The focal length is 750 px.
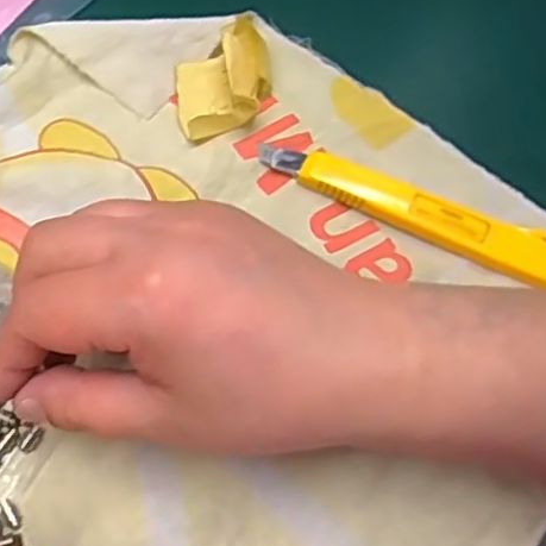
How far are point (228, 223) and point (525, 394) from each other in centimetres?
9.7

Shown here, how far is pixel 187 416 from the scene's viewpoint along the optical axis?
21.4 centimetres

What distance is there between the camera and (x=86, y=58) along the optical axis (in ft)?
1.084

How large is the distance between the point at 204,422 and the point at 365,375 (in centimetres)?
4.8

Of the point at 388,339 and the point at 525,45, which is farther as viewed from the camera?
the point at 525,45

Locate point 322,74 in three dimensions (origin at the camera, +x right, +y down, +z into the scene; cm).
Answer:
(2.1, -9.1, 35.3)

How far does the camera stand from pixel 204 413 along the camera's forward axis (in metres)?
0.212

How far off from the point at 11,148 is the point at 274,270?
0.159m

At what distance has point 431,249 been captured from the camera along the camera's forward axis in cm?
31.5

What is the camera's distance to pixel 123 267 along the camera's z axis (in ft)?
0.668

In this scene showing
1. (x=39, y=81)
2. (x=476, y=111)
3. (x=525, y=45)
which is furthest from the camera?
(x=476, y=111)

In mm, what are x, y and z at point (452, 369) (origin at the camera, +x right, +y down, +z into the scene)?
(49, 27, 225)

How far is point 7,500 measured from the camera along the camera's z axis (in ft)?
0.835

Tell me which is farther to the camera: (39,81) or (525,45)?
(525,45)

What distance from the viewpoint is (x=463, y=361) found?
8.94 inches

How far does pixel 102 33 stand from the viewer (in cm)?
32.9

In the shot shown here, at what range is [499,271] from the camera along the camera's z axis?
0.315m

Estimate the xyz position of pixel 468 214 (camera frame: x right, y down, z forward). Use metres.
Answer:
(0.075, -0.023, 0.318)

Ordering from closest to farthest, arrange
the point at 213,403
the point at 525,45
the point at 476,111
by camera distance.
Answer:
the point at 213,403, the point at 525,45, the point at 476,111

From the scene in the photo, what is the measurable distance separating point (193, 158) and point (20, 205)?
3.03 inches

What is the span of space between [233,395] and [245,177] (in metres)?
0.133
